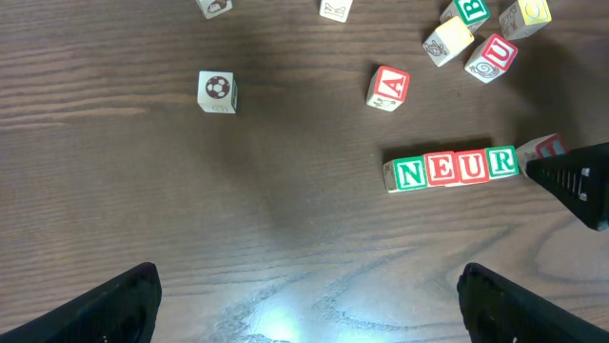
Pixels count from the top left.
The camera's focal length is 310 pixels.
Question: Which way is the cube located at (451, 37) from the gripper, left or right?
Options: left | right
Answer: right

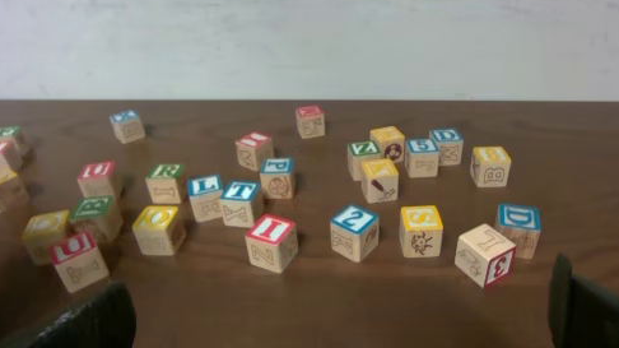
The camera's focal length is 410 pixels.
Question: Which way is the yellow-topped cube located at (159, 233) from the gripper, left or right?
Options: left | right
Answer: left

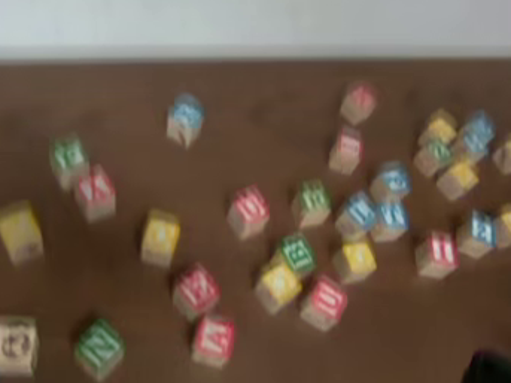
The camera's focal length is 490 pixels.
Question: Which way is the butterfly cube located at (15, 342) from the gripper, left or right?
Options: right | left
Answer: left

